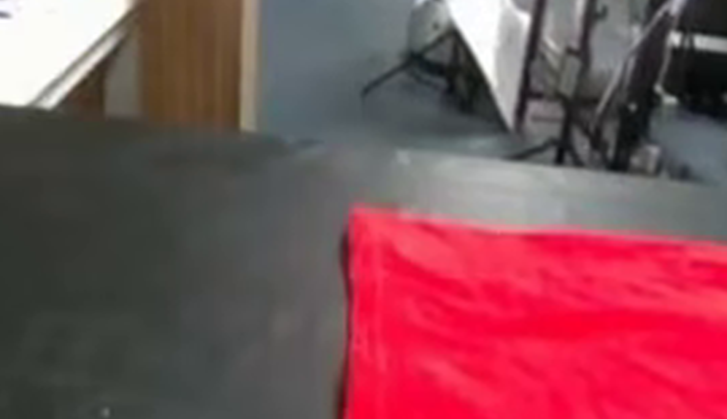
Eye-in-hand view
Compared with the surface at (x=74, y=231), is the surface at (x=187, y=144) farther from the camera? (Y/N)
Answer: Y
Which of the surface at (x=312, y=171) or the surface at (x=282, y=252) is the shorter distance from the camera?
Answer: The surface at (x=282, y=252)
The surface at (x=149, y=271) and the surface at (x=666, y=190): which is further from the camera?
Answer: The surface at (x=666, y=190)
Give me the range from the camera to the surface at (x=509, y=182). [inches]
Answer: 21.8 inches
